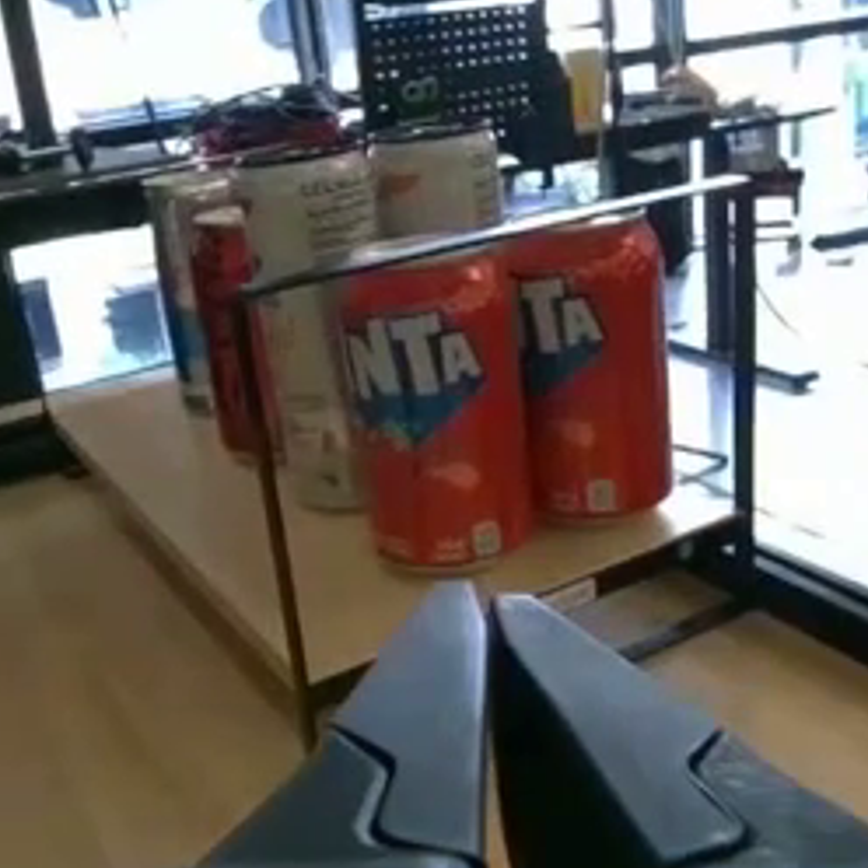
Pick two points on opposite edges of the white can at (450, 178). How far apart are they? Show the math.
True size ~ 5.4 cm
Edges: (376, 184), (498, 175)
Size in pixels = sqrt((498 - 376)**2 + (184 - 175)**2) = 122 px
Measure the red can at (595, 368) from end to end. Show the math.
True size ~ 11.5 cm
Edges: (581, 224), (611, 516)
Size in pixels = sqrt((611 - 581)**2 + (516 - 224)**2) = 294 px
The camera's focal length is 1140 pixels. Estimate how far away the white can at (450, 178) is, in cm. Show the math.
Depth = focal length * true size / size in pixels = 1140 * 5.4 / 122 = 50.5 cm
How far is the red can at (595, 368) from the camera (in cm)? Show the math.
Depth = focal length * true size / size in pixels = 1140 * 11.5 / 294 = 44.6 cm
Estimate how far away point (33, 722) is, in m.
0.459
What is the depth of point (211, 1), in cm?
360.8
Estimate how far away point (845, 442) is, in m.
2.849
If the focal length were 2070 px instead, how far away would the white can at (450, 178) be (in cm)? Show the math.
Depth = focal length * true size / size in pixels = 2070 * 5.4 / 122 = 91.6 cm
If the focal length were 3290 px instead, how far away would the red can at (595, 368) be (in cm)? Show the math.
Depth = focal length * true size / size in pixels = 3290 * 11.5 / 294 = 128.7 cm
